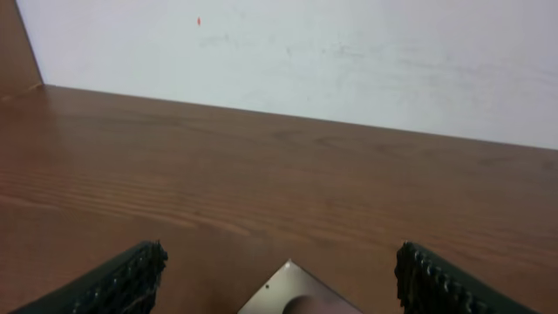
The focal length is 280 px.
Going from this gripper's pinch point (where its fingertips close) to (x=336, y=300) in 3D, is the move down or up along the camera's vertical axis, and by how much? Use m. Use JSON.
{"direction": "down", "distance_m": 0.096}

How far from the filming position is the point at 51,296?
0.062 m

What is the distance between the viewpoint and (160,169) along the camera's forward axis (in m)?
0.408

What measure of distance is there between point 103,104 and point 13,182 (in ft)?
0.922

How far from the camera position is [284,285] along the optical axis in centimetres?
26.3

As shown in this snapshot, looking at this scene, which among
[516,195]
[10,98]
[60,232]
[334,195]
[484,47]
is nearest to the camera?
[60,232]

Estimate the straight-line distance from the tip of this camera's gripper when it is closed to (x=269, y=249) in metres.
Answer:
0.212

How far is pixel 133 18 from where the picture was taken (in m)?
0.551

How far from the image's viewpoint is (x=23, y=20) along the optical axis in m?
0.583

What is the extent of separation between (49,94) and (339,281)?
703 millimetres

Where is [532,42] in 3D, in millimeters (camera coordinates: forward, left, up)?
(523, -467, 214)

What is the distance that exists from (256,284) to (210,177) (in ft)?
0.594

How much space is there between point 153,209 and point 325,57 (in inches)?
16.48

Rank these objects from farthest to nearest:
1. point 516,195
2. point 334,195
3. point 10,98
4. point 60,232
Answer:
point 10,98, point 516,195, point 334,195, point 60,232

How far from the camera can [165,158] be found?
435 mm

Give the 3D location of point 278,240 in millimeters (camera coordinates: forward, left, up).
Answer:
(309, 3, -90)

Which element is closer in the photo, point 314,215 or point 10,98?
point 314,215

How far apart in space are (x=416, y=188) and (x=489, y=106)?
1.088ft

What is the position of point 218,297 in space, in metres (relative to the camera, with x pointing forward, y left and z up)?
(0.248, 0.056, -0.124)

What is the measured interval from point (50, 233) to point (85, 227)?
0.099ft

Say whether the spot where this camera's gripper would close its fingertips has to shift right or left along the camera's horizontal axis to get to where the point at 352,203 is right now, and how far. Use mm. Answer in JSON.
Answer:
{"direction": "right", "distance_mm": 95}

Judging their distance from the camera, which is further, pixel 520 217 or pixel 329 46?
pixel 329 46

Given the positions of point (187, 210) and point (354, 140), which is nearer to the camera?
point (187, 210)

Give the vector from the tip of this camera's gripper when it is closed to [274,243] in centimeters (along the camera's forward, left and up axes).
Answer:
(20.9, 0.7, -5.9)

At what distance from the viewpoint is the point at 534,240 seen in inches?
13.87

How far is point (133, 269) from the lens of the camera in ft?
0.272

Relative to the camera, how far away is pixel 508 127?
613mm
